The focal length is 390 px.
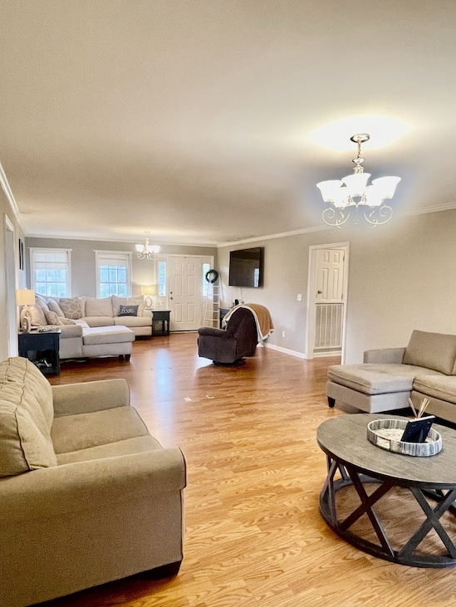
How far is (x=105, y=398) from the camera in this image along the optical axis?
2.83 metres

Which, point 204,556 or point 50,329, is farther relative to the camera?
point 50,329

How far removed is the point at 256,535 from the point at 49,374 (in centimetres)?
445

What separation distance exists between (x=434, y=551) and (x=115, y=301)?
7.95 metres

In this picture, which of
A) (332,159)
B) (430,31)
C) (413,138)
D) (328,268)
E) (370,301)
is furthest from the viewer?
(328,268)

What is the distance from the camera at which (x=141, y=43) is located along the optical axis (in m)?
1.63

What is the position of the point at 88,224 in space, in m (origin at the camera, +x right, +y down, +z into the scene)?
(-2.56, -1.44, 7.17)

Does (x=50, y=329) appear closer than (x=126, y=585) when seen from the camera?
No

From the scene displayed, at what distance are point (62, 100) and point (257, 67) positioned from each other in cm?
109

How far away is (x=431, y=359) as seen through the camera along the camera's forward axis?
4411mm

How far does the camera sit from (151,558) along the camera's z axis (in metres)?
1.71

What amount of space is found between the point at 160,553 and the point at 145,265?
8615mm

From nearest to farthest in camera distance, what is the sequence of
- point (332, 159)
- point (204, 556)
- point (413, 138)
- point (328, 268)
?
point (204, 556) → point (413, 138) → point (332, 159) → point (328, 268)

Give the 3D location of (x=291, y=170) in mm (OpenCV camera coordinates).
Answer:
(555, -1153, 3470)

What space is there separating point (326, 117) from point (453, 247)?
3093 mm

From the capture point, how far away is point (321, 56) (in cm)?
171

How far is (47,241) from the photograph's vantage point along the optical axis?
8.92m

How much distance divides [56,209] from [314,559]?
209 inches

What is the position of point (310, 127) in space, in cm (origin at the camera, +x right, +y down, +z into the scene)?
(51, -109, 248)

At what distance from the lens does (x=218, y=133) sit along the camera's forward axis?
2.60 meters

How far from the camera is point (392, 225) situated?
5.38 m

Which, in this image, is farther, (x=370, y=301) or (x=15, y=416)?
(x=370, y=301)

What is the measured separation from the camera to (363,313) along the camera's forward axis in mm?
5803
